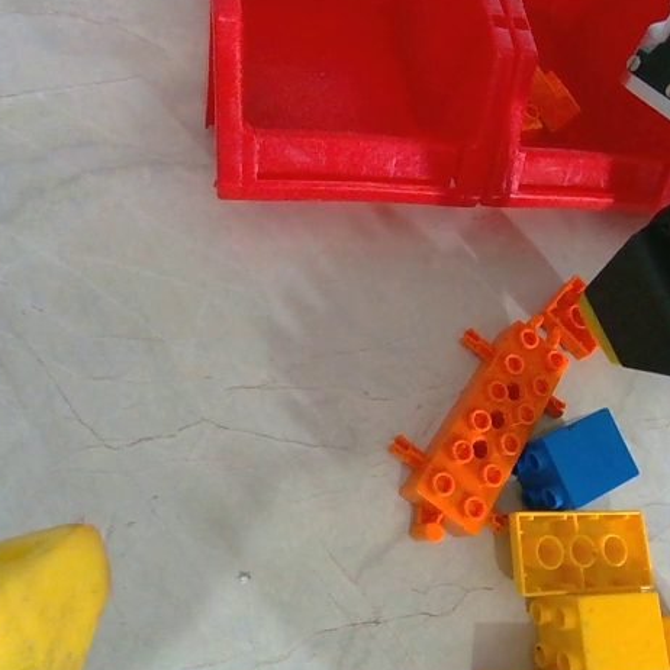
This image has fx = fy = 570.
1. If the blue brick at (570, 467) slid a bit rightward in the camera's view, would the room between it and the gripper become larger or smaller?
larger
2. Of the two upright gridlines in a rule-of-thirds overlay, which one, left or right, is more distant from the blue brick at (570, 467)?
left
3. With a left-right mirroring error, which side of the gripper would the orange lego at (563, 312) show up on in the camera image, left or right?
left
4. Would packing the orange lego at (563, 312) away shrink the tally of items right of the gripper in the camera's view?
yes
